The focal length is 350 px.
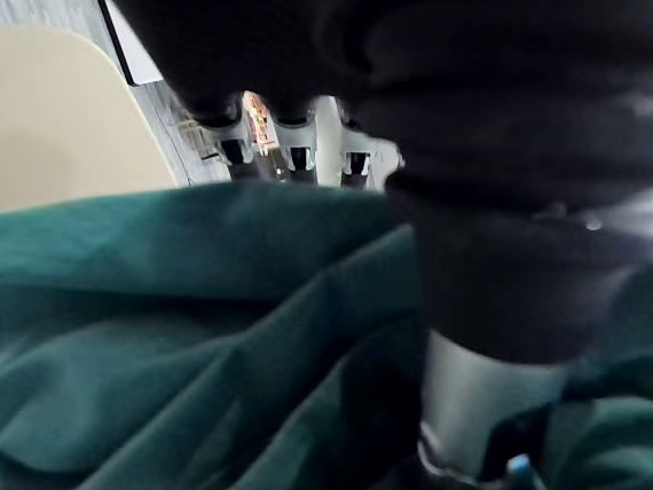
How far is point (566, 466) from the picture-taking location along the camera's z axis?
61 millimetres

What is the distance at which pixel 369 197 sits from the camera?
3.47 inches

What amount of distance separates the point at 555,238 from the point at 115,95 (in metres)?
0.400

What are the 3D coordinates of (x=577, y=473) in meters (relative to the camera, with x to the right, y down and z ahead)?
(0.048, 0.043, 0.061)

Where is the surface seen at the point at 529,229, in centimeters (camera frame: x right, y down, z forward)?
(2.8, -0.2, 4.5)

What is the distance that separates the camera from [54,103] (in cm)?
31.8

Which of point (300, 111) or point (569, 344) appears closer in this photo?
point (569, 344)

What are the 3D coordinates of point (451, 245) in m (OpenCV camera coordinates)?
(0.019, 0.000, 0.051)

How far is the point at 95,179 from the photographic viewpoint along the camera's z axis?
0.349 m

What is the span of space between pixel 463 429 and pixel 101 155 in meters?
0.391

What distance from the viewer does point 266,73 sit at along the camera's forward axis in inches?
2.61

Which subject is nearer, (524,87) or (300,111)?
(524,87)

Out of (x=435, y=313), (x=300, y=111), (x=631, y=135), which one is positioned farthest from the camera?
(x=300, y=111)

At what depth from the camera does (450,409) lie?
0.207 ft

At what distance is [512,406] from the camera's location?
5.8cm

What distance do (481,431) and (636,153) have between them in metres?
0.051

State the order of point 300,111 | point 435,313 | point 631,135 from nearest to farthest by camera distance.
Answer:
point 631,135
point 435,313
point 300,111

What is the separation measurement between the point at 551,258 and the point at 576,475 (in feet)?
0.158

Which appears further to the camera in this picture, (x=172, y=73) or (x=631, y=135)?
(x=172, y=73)

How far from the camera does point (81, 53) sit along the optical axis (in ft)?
1.044

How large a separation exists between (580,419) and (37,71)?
0.416 metres

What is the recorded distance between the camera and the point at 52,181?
1.090ft

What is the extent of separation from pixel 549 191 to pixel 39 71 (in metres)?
0.399
